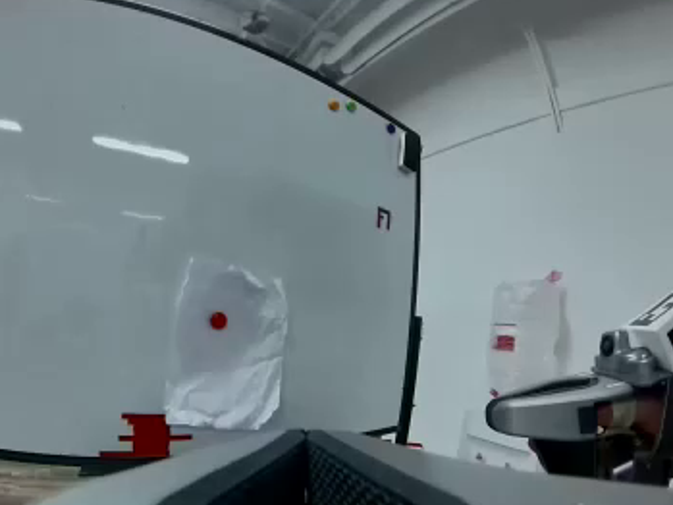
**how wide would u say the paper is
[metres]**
0.208 m

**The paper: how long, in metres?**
0.299 m

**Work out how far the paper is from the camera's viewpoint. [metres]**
0.528 m

